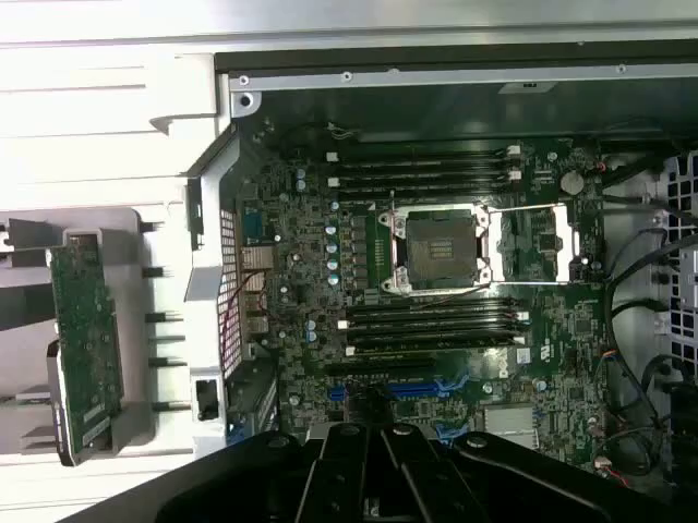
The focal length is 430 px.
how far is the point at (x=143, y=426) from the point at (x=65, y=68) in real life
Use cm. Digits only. 31.5
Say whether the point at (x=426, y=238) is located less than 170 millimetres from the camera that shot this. No.
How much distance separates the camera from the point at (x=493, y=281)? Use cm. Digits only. 35.4
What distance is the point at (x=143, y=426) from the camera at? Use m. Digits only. 0.368
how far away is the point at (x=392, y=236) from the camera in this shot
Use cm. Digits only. 35.6
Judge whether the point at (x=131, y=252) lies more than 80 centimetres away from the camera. No.
